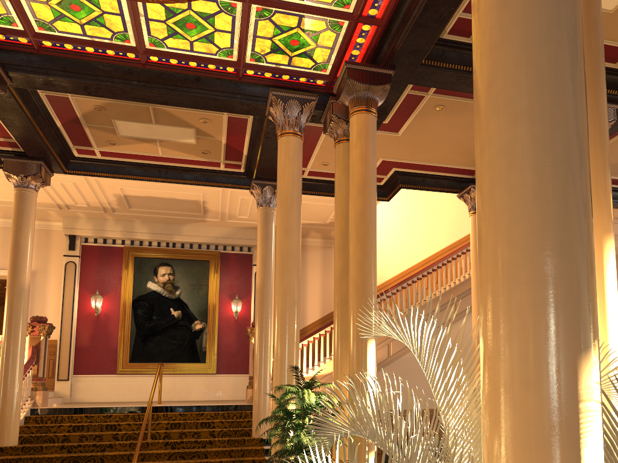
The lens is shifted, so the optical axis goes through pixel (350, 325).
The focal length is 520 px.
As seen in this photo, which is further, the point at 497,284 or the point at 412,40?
the point at 412,40

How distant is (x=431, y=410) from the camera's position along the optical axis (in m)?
12.2

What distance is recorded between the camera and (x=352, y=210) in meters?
6.57

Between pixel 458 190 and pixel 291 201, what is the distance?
5085 millimetres

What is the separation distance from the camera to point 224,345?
14.6 m

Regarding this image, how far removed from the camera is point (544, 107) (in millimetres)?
1549

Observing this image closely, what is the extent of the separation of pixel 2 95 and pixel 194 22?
312 cm

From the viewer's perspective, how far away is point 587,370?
148 centimetres

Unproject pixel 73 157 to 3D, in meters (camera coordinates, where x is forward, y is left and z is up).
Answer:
(9.77, 5.20, 3.13)

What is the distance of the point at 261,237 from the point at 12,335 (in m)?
4.61

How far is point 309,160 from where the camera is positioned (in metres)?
10.1

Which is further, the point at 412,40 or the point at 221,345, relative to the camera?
the point at 221,345

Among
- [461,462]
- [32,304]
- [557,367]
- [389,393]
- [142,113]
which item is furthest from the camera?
[32,304]

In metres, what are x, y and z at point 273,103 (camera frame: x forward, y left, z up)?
(7.20, 1.09, 3.03)

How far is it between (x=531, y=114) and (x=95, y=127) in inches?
356

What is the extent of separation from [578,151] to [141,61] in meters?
6.99

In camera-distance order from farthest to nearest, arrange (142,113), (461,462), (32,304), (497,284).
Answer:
(32,304) → (142,113) → (461,462) → (497,284)

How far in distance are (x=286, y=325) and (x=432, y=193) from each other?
11.5m

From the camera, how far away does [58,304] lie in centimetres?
1387

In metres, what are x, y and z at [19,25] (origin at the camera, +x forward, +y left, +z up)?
(6.23, 3.98, 3.57)

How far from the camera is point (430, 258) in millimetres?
16785

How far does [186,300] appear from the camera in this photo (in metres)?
14.5
